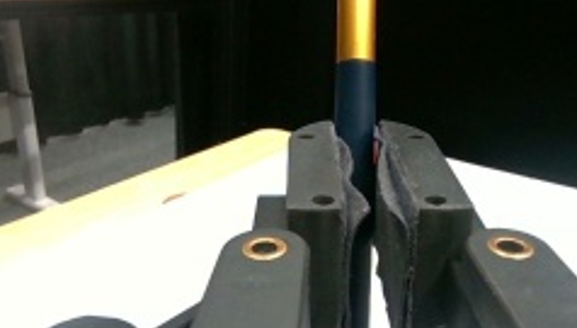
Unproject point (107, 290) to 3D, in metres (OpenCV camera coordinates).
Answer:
(-0.117, 0.082, 0.345)

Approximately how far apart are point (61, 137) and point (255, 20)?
148.1 centimetres

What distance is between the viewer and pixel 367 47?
117 millimetres

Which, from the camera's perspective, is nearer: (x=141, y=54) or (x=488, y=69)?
(x=488, y=69)

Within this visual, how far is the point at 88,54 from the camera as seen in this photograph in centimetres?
249.7

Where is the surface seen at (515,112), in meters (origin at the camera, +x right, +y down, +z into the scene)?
(0.409, -0.092, 0.931)

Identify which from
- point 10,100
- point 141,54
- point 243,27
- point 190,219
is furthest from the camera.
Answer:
point 141,54

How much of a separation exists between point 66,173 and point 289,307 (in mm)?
2353

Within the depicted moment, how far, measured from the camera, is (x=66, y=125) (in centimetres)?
252.8

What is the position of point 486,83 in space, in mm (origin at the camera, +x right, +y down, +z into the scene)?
(366, -147, 960)

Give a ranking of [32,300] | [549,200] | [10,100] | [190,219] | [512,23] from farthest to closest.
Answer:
[10,100], [512,23], [549,200], [190,219], [32,300]

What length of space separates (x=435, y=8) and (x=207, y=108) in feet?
2.746

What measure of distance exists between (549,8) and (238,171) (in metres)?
0.643

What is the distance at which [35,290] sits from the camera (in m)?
0.341

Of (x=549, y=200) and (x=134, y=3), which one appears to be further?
(x=134, y=3)

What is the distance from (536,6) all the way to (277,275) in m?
0.961

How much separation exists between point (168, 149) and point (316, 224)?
2495 mm

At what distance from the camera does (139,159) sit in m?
2.382

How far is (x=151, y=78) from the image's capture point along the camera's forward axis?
2.838 m

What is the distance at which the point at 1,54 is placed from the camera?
1808 mm

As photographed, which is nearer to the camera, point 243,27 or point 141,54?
point 243,27

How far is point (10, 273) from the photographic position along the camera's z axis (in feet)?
1.177

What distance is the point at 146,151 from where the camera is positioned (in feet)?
8.125
